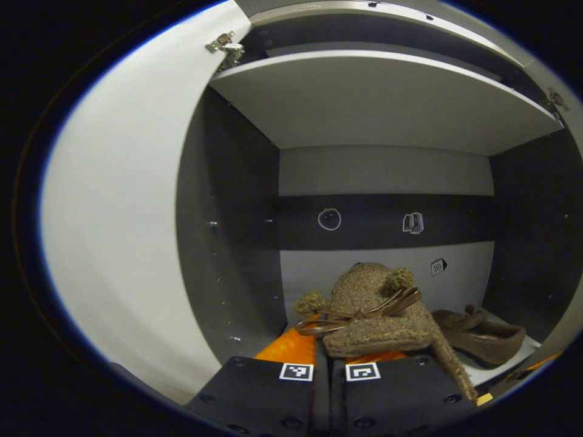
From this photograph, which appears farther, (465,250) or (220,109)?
(465,250)

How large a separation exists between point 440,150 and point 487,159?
14.2 centimetres

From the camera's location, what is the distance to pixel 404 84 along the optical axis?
14.0 cm

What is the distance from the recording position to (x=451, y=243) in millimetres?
292

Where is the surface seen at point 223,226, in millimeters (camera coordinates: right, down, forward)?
(-71, 9, 193)

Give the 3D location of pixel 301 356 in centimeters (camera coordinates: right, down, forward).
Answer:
(0.1, 7.9, 7.5)

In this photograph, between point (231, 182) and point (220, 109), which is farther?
point (231, 182)

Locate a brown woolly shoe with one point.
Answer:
(376, 315)

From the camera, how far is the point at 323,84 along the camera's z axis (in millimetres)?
172

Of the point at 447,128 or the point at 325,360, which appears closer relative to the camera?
the point at 325,360

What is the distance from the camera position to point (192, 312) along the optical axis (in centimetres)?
12.2

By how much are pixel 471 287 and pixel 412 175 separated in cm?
33.8

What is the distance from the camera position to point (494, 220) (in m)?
0.252

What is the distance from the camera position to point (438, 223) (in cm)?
30.1

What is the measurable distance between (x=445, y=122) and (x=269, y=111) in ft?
0.890

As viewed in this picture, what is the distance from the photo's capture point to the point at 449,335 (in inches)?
7.15

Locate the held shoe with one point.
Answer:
(479, 339)

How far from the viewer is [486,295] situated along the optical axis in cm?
25.1

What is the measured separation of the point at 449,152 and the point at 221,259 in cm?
45.9
